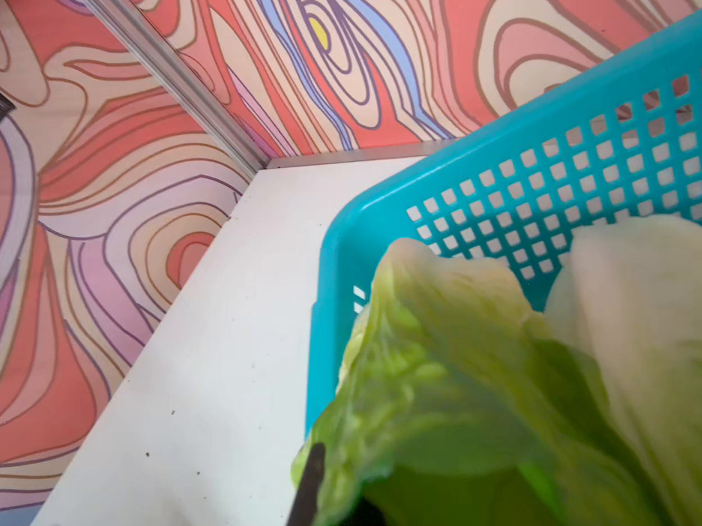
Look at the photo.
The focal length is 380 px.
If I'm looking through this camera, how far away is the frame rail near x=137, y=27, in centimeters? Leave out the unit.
48.0
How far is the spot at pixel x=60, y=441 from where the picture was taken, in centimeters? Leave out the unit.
50.1
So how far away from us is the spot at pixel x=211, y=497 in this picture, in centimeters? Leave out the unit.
31.5
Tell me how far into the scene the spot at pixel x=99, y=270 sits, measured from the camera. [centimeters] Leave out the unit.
50.7
